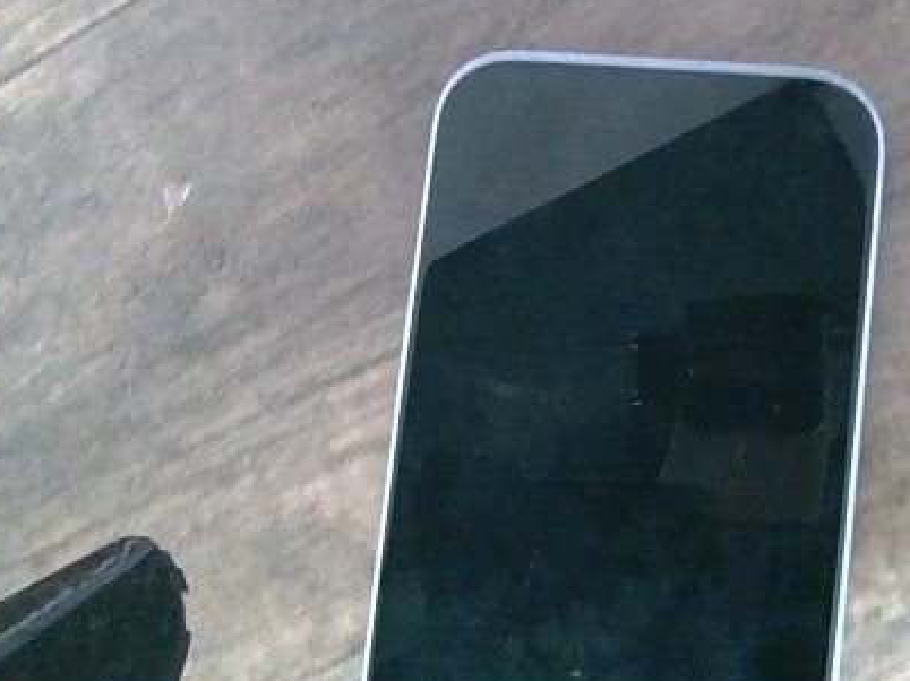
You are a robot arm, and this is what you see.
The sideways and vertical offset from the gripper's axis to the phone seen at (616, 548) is 4 millimeters to the right and 26 millimeters down.
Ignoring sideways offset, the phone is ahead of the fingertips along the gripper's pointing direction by 37 millimeters.
